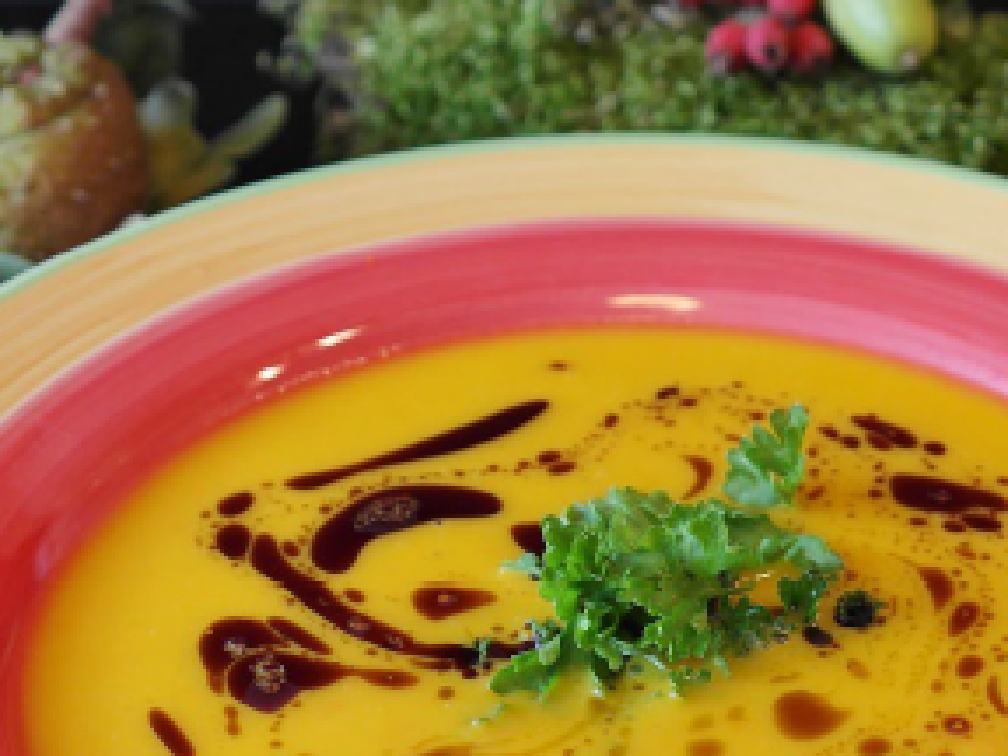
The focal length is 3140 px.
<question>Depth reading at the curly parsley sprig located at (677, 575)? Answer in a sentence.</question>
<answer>From the look of it, the curly parsley sprig located at (677, 575) is 45.6 cm from the camera.</answer>
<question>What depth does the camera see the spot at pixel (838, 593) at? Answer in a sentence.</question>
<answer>The range from the camera to the spot at pixel (838, 593) is 47.5 cm.</answer>
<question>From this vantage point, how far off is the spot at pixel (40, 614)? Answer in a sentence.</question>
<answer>Seen from the camera, the spot at pixel (40, 614) lies at a depth of 47.9 cm.</answer>
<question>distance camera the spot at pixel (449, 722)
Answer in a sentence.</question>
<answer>The image puts the spot at pixel (449, 722) at a depth of 45.3 cm.</answer>
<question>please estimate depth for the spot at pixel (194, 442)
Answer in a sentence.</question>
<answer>From the viewpoint of this photo, the spot at pixel (194, 442) is 51.9 cm away.</answer>
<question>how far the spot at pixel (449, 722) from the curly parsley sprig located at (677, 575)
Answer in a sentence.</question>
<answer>From the spot at pixel (449, 722) to the curly parsley sprig located at (677, 575) it is 3.9 cm.</answer>
